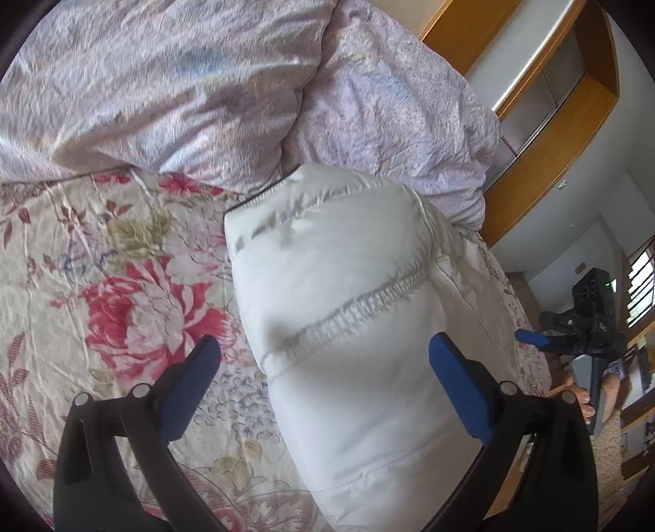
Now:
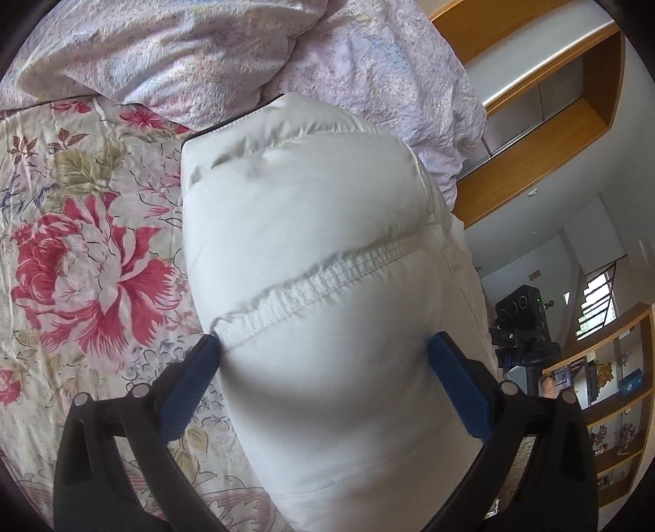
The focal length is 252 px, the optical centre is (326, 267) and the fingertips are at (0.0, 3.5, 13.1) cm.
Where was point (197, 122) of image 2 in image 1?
[230, 184]
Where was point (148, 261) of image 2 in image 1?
[206, 310]
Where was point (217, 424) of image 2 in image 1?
[269, 437]
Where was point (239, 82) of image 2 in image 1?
[260, 143]
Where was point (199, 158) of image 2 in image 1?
[240, 229]
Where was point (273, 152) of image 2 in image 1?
[298, 222]
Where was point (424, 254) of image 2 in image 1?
[428, 287]
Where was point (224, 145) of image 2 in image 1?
[258, 218]
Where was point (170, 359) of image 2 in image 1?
[230, 386]
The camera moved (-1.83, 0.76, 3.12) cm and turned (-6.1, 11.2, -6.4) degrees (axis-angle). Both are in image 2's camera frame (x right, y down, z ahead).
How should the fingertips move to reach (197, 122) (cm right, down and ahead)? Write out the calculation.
Same point in image 1: (230, 184)
Lens distortion: too large to triangulate
Depth: about 19.9 cm
Right of the camera: about -13.0 cm
Down from the camera: about -14.5 cm
From the fingertips = (right, down, depth) - fingertips = (-13.0, -14.5, 19.9) - (0.0, 3.5, 13.1) = (-13.0, -18.0, 6.8) cm
Between the fingers? no
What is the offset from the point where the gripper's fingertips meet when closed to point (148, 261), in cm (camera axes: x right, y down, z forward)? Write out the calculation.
Same point in image 1: (206, 310)
Lens distortion: too large to triangulate
Depth: about 13.4 cm
Right of the camera: about -11.6 cm
Down from the camera: about -0.4 cm
From the fingertips = (right, down, depth) - fingertips = (-11.6, -0.4, 13.4) - (0.0, 3.5, 13.1) = (-11.6, -3.9, 0.3) cm
Between the fingers? no
